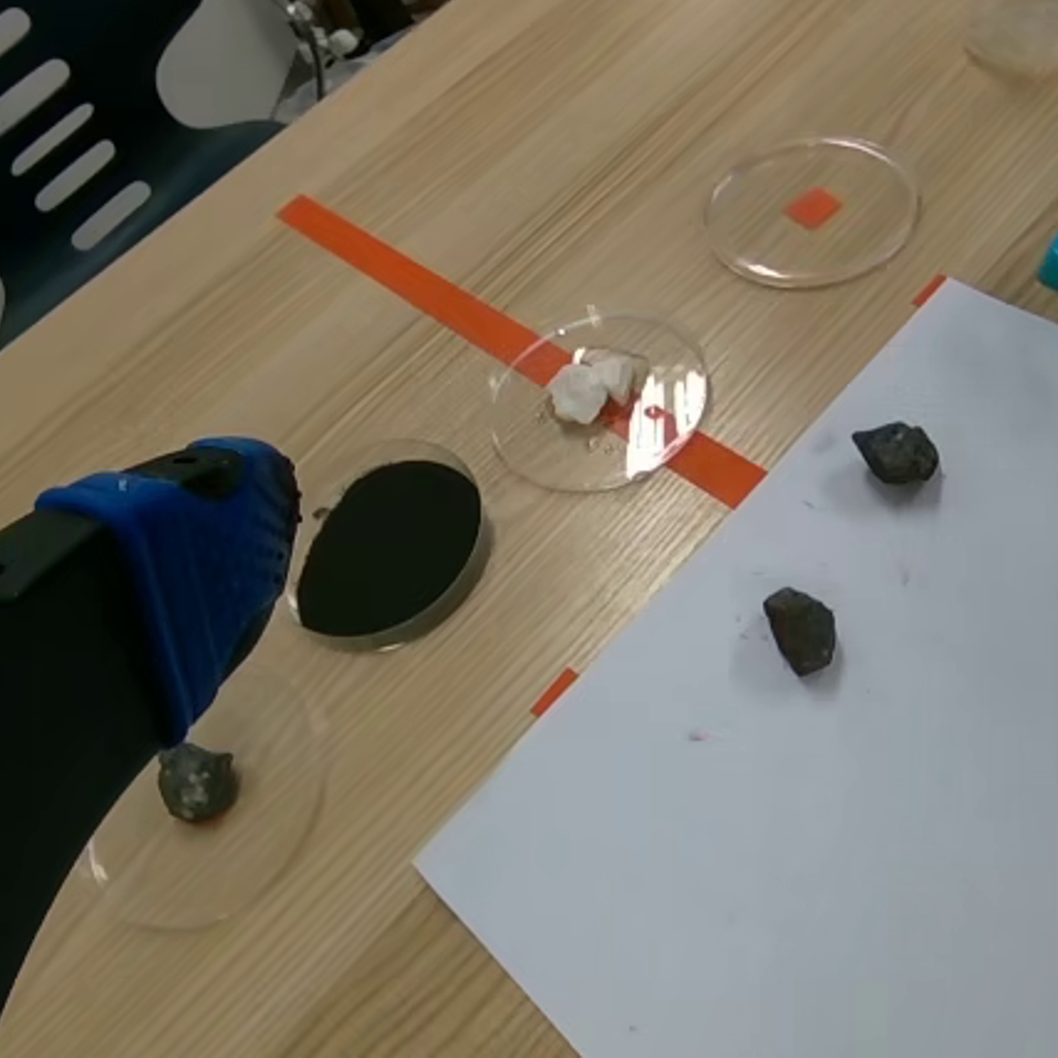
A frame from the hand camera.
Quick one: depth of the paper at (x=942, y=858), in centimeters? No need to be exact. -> 27 cm
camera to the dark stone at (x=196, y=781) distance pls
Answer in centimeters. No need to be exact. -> 33 cm
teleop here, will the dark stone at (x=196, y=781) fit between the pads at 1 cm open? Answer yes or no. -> No
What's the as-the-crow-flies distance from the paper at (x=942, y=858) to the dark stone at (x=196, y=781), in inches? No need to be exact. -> 9 in
